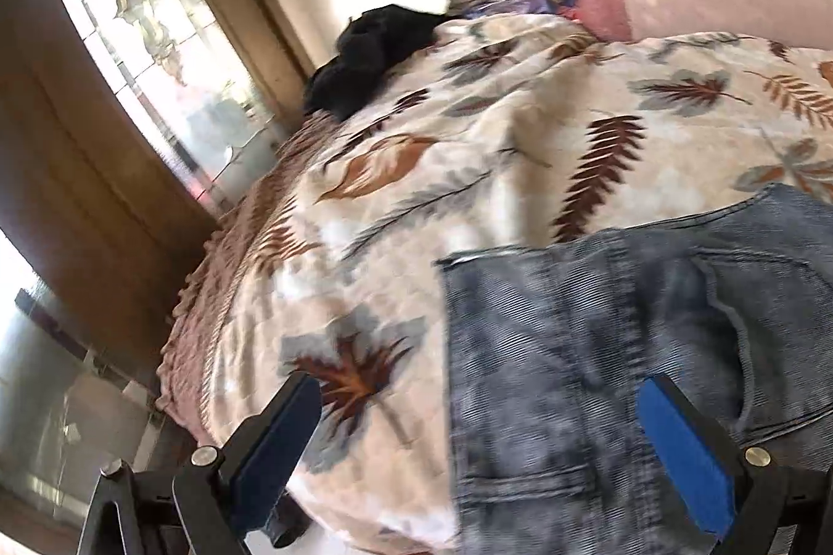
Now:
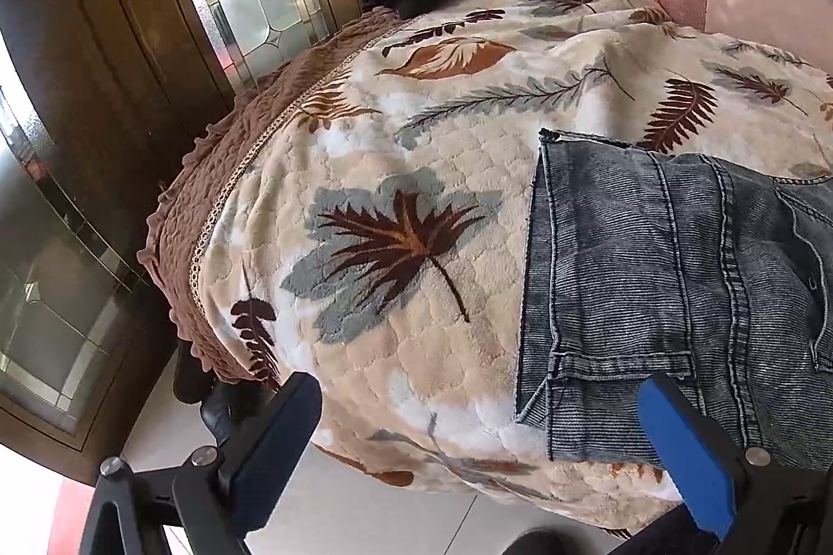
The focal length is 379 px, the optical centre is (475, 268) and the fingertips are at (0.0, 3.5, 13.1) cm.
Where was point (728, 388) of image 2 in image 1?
[631, 491]
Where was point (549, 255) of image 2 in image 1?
[457, 384]
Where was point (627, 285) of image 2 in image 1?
[523, 408]
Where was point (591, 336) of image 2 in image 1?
[495, 460]
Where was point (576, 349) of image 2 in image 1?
[479, 476]
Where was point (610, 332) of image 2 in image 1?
[511, 454]
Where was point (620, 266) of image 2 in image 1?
[516, 390]
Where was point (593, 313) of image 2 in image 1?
[495, 439]
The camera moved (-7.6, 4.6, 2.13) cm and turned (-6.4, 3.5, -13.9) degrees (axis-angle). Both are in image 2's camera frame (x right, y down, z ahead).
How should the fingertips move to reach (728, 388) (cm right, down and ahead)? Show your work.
Same point in image 1: (631, 491)
Lens distortion: too large to triangulate
Depth ≈ 13.8 cm
Right of the camera ≈ 11.5 cm
Down from the camera ≈ 5.5 cm
Offset = (right, down, depth) - fingertips = (11.5, 5.5, 13.8) - (0.0, 3.5, 13.1) = (11.5, 2.0, 0.7) cm
Would the fingertips close on that exact spot? no
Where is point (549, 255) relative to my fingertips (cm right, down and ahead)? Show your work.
Same point in image 1: (457, 384)
Lens distortion: small
Without the rotation = (457, 384) rotated by (6.4, -3.5, 13.9) degrees = (413, 330)
Shift in x = 413 - 549 = -136 px
Pixels from centre = 413 - 475 = -62 px
Depth = (focal length * move right - pixels from centre * move ahead) / shift = (379 * (-7.6) - (-62) * 2.13) / (-136) = (-2880.4 - (-132.06)) / (-136) = -2748.34 / (-136) = 20.2 cm
Right of the camera = (x - centre x) * depth / focal length = (549 - 475) * 20.2 / 379 = 3.9 cm
Down from the camera = (y - centre y) * depth / focal length = (255 - 268) * 20.2 / 379 = -0.7 cm
Offset = (right, down, depth) - fingertips = (3.9, -0.7, 20.2) - (0.0, 3.5, 13.1) = (3.9, -4.2, 7.1) cm
Would the fingertips close on that exact spot? no
